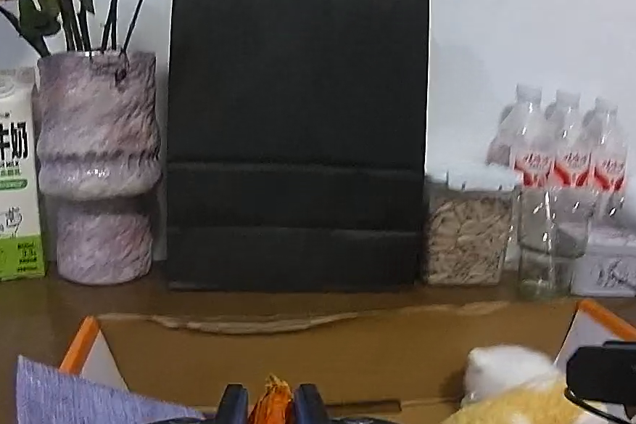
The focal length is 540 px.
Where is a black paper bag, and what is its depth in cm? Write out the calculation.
Location: (296, 128)
Endpoints: (166, 124), (426, 129)
Span in pixels = √((426 - 166)² + (129 - 124)²) = 260 px
True span ≈ 25.6 cm
Distance = focal length · true span / span in pixels = 540 · 25.6 / 260 = 53.2 cm
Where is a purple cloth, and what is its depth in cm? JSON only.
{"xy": [104, 414], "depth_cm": 22.3}
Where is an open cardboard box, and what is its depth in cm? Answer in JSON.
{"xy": [593, 331], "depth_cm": 32.2}
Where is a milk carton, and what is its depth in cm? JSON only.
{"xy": [6, 175], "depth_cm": 53.4}
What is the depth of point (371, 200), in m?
0.533
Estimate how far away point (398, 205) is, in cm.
53.4
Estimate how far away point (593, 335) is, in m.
0.321
